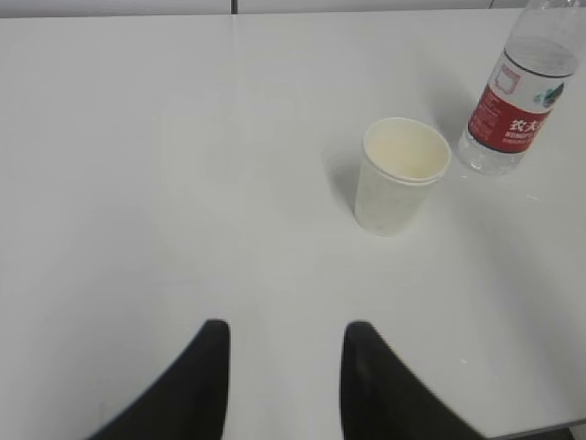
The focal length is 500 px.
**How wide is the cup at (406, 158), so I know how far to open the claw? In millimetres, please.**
60 millimetres or so.

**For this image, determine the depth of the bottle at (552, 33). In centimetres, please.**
It's roughly 39.4 centimetres from the lens.

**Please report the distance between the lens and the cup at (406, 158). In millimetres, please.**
415 millimetres from the camera.

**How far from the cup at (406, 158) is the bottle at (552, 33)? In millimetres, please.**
Approximately 146 millimetres.

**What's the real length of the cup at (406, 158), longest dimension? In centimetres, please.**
I'd say 9.9 centimetres.

